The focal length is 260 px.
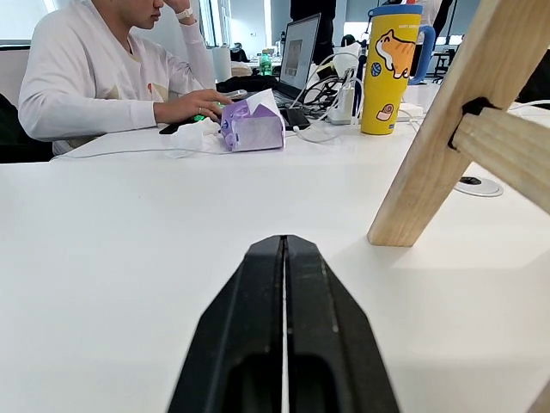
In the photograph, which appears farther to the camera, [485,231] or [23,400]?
[485,231]

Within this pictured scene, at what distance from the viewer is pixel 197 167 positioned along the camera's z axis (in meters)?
0.408

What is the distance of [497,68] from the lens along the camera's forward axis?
0.417 ft

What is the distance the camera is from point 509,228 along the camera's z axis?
243 millimetres

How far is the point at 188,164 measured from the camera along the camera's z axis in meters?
0.416

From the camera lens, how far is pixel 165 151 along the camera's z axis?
0.479m

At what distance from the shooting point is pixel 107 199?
1.048 feet

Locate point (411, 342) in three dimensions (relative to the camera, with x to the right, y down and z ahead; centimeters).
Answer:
(7.4, 6.7, 14.8)

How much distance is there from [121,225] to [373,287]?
24.8 cm

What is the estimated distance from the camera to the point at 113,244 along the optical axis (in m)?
0.240

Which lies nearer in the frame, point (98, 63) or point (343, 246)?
point (343, 246)

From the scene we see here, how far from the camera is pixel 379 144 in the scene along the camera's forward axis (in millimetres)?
480

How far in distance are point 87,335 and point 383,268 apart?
20.8 centimetres

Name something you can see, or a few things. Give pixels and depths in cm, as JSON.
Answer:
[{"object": "small round grommet", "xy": [470, 182], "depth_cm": 32.5}, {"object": "leg", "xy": [430, 146], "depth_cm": 16.0}]

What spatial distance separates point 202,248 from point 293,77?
883 millimetres

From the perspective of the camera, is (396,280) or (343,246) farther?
(343,246)

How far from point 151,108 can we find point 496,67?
690mm

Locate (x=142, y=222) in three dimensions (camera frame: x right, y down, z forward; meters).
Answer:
(-0.144, -0.003, 0.272)
